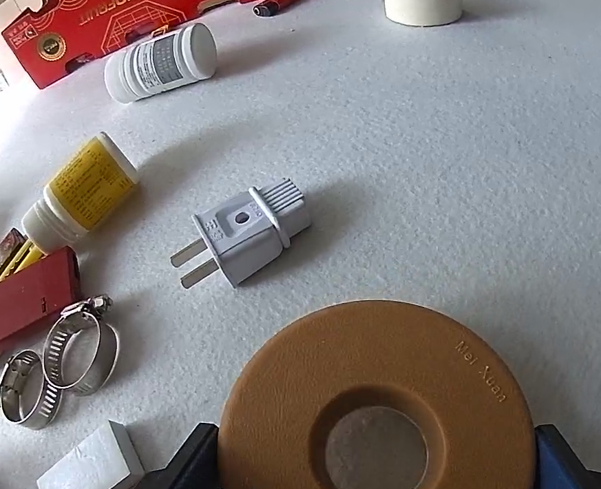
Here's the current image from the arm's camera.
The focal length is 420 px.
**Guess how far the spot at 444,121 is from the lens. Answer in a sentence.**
In this image, the depth of the spot at 444,121 is roughly 18.8 centimeters.

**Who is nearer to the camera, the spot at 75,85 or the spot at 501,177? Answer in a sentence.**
Depth-wise, of the spot at 75,85 and the spot at 501,177, the nearer is the spot at 501,177.

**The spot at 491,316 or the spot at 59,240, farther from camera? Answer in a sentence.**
Out of the spot at 491,316 and the spot at 59,240, the one further from the camera is the spot at 59,240.

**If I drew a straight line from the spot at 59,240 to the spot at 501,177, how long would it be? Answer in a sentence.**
A string stretched from the spot at 59,240 to the spot at 501,177 would measure 20.8 centimeters.

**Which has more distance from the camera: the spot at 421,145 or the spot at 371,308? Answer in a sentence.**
Of the spot at 371,308 and the spot at 421,145, the more distant from the viewpoint is the spot at 421,145.

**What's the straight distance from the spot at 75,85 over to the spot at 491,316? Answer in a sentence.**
The real-world distance between the spot at 75,85 and the spot at 491,316 is approximately 40.3 centimeters.

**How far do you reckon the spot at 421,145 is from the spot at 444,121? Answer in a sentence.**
The spot at 444,121 lies at a distance from the spot at 421,145 of about 2.1 centimeters.

